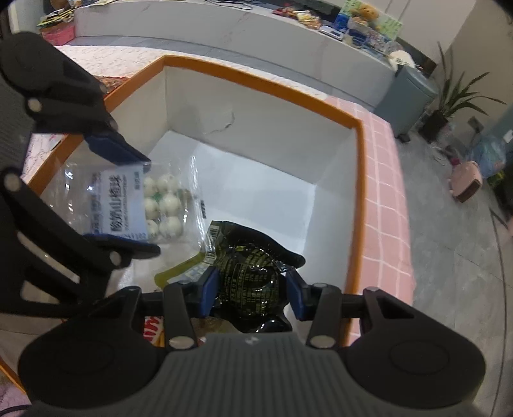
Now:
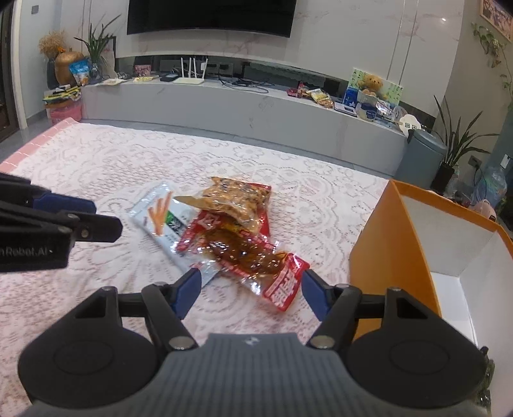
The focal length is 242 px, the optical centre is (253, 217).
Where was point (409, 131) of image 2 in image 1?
[399, 66]
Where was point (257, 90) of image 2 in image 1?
[240, 7]
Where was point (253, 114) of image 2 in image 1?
[232, 28]
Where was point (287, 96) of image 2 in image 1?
[271, 13]
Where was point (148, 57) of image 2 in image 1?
out of view
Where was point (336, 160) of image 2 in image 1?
[314, 81]
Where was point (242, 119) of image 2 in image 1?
[222, 33]
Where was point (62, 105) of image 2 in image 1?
[55, 27]
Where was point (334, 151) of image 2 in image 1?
[314, 71]
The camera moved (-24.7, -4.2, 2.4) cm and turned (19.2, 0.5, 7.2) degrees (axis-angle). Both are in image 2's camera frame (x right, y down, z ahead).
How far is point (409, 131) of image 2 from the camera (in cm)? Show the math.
Same point in image 1: (399, 66)
Lens distortion: too large to triangulate
Estimated depth ≈ 118.2 cm
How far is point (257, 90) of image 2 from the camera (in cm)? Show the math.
Same point in image 1: (240, 7)
Lens distortion: too large to triangulate
Estimated depth ≈ 135.2 cm
